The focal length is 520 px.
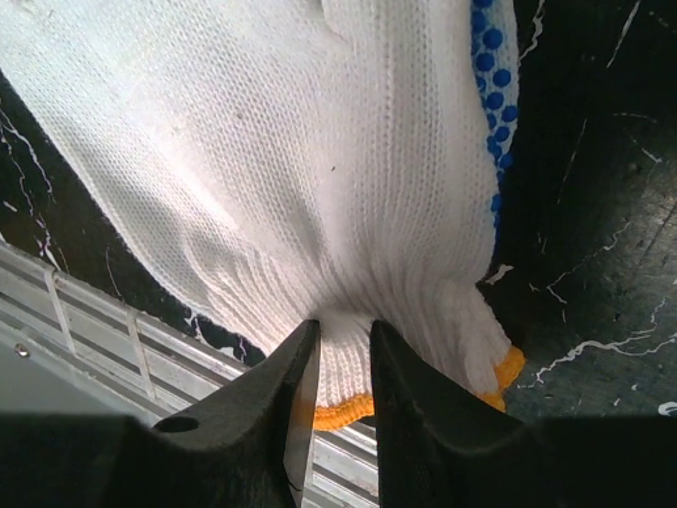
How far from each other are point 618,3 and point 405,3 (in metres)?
0.035

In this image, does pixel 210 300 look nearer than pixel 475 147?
No

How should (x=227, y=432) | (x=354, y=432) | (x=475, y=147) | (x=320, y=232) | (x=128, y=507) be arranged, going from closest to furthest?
(x=128, y=507), (x=227, y=432), (x=475, y=147), (x=320, y=232), (x=354, y=432)

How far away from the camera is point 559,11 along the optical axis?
88 millimetres

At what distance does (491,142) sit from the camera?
100 millimetres

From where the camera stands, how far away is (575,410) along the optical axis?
13.7 cm

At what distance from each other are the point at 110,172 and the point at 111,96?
2.4 cm

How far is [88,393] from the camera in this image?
11.66 inches

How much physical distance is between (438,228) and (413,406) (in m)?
0.043

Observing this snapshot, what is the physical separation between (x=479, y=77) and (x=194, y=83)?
0.212 feet

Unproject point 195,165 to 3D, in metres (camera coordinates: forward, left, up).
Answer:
(0.131, 0.036, 0.022)

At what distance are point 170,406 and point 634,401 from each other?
0.211 metres

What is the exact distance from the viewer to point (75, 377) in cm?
29.4

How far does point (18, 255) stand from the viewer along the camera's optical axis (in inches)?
9.58

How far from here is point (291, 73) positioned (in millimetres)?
109

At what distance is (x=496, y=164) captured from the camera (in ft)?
0.337

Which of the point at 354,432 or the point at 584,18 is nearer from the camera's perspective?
the point at 584,18

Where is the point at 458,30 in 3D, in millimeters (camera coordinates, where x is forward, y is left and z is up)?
(89, -21, 39)

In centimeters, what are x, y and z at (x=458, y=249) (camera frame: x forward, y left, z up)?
(11.4, -2.7, 0.1)

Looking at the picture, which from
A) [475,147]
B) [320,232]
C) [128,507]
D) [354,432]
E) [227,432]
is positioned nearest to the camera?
[128,507]

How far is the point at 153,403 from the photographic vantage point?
0.870 ft

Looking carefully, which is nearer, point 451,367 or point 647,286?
point 647,286
